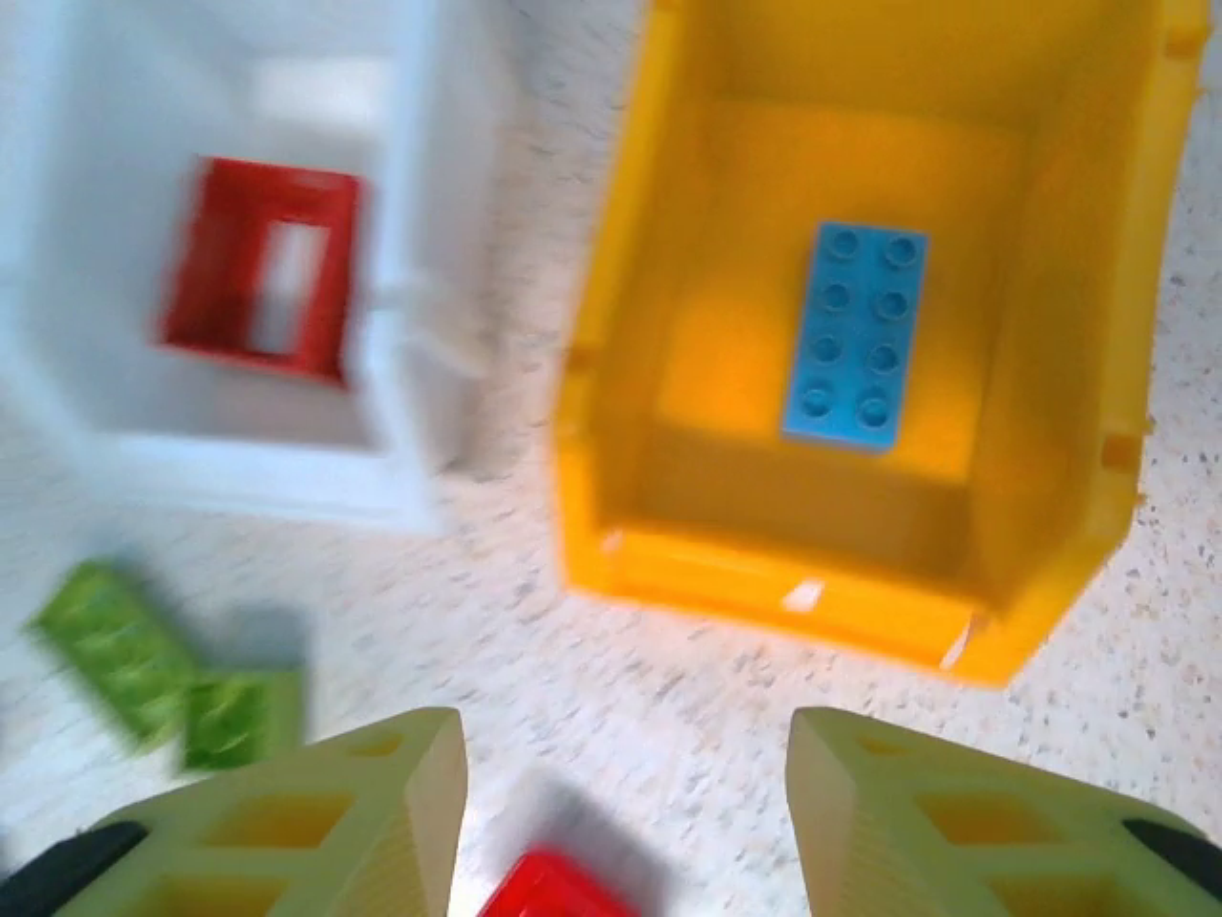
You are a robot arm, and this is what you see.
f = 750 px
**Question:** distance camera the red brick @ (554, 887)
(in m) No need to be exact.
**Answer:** 0.21 m

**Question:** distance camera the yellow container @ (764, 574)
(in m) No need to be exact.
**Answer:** 0.19 m

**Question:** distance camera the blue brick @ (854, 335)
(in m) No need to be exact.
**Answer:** 0.21 m

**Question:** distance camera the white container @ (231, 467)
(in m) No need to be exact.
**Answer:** 0.22 m

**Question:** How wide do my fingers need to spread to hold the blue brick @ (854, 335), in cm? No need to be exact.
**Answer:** 3 cm

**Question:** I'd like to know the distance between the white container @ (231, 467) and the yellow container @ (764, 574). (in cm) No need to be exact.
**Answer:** 16 cm

